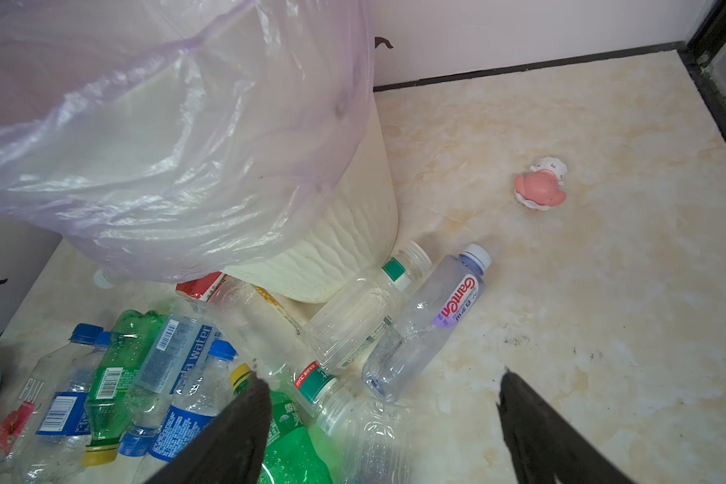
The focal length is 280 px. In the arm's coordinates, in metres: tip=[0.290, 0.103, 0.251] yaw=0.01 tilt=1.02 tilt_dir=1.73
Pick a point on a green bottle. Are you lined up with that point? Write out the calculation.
Green bottle: at (136, 330)
Going straight down, the gripper lands at: (440, 406)
Offset right in the image ≈ -0.386 m
Offset up in the image ≈ 0.077 m
Image right, in the arm's axes = (cos(yaw), sin(yaw)) = (cos(0.01), sin(0.01)) = (1.000, 0.010)
Image up, in the arm's axes = (-sin(yaw), cos(yaw)) = (-0.010, 1.000)
Move = offset right * image right + offset up * image up = -0.386 * (1.000, 0.010) + 0.077 * (-0.010, 1.000) = (-0.387, 0.073) m
New position = tip + move = (0.290, 0.103) + (-0.387, 0.073) = (-0.097, 0.176) m
Length of the move = sqrt((-0.387)^2 + 0.073^2) = 0.394 m
Lined up (within 0.02 m)? 0.394 >= 0.02, so no
